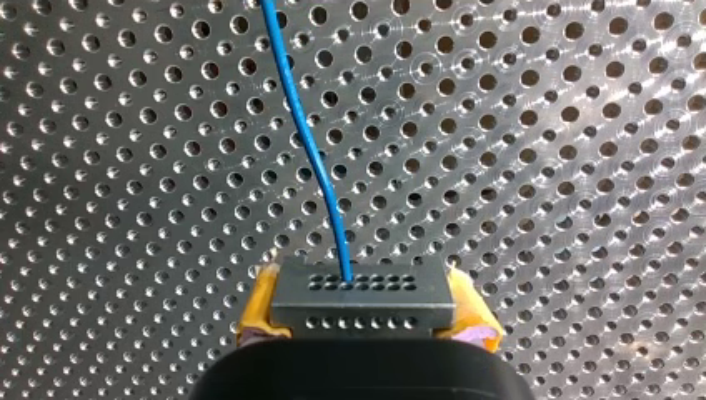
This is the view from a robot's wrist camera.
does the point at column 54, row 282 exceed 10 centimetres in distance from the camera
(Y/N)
Y
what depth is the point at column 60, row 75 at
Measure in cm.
~26.9 centimetres
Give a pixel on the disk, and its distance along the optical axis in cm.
can't see any disk
